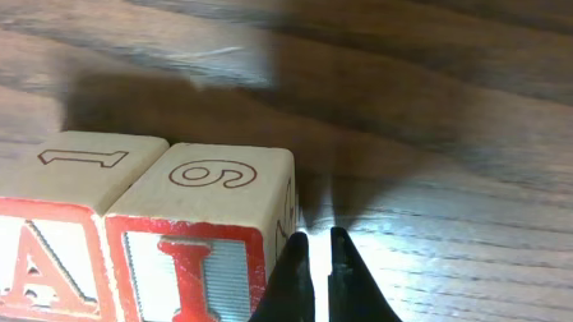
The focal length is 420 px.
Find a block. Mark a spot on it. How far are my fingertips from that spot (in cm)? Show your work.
Where the fingertips would meet: pixel (308, 268), depth ≈ 9.5 cm
Block: pixel (29, 211), depth ≈ 7.9 cm
Ahead = object depth - fingertip depth = 7.9 - 9.5 = -1.6 cm
Right of the fingertips ≈ -5.4 cm
Down from the fingertips ≈ -1.6 cm
Straight-line distance = √(ahead² + right² + down²) = √((-1.6)² + (-5.4)² + (-1.6)²) = 5.9 cm
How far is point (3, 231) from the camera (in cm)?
8.2
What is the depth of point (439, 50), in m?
0.09
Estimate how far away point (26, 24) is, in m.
0.09
